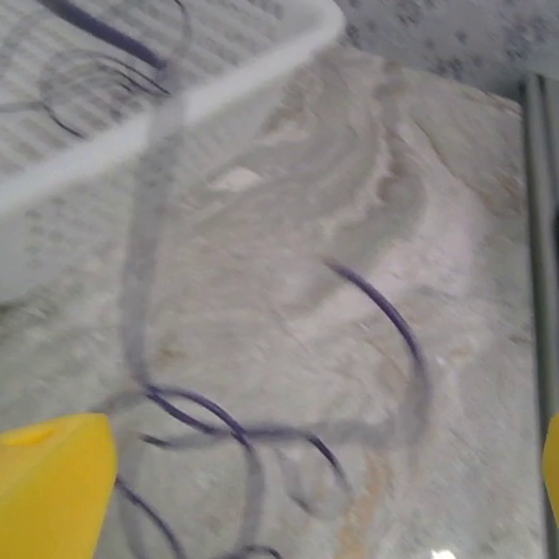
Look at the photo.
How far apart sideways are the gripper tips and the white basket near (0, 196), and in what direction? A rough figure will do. It's 10cm left.
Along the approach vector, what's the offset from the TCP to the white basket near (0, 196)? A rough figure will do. Around 9cm to go.
